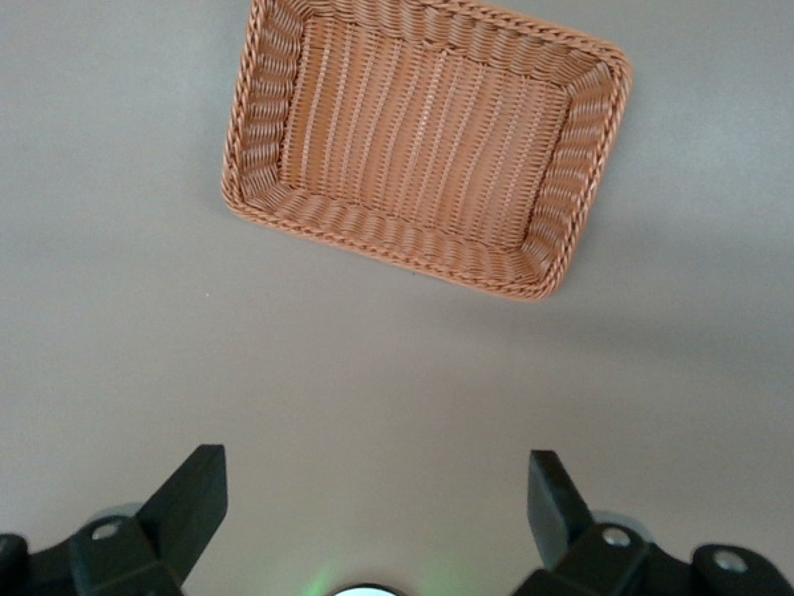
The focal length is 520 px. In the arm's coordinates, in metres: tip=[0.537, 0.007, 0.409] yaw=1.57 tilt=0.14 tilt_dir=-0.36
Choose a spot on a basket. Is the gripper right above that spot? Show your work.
Basket: pixel (422, 128)
Going straight down, the gripper lands at: (417, 268)
Error right in the image ≈ 0.007 m
Error up in the image ≈ 0.138 m
Image right, in the arm's axes = (cos(yaw), sin(yaw)) = (cos(1.57), sin(1.57)) = (0.001, 1.000)
Image up, in the arm's axes = (-sin(yaw), cos(yaw)) = (-1.000, 0.001)
Move = error right * image right + error up * image up = 0.007 * (0.001, 1.000) + 0.138 * (-1.000, 0.001) = (-0.138, 0.007) m
Goal = tip + move = (0.537, 0.007) + (-0.138, 0.007) = (0.399, 0.014) m
Distance to move = sqrt((-0.138)^2 + 0.007^2) = 0.138 m
Lined up (within 0.02 m)? 0.138 >= 0.02, so no
